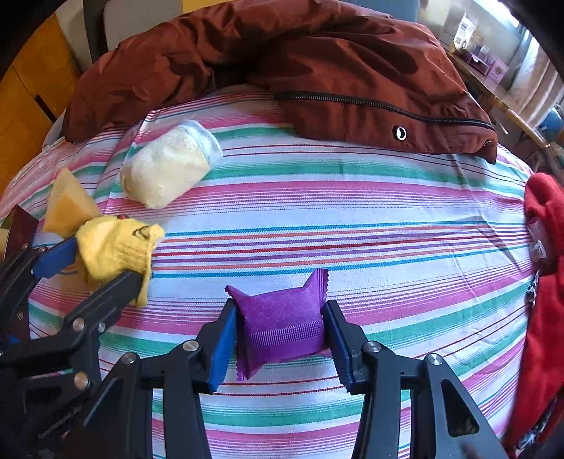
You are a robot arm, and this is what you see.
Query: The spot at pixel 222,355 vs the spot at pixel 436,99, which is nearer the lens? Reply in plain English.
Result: That's the spot at pixel 222,355.
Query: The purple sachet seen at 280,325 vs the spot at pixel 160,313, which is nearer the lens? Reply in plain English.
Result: That's the purple sachet seen at 280,325.
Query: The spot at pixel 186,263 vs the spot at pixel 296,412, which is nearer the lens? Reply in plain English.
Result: That's the spot at pixel 296,412.
